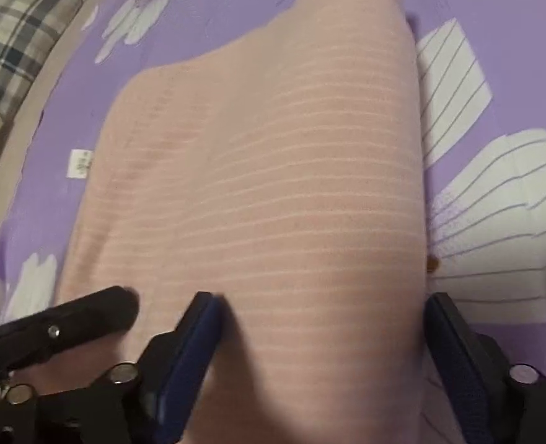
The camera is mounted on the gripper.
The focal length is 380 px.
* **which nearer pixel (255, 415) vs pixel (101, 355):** pixel (255, 415)
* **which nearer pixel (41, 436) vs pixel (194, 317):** pixel (41, 436)
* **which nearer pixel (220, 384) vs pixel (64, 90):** pixel (220, 384)
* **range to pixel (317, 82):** 124 mm
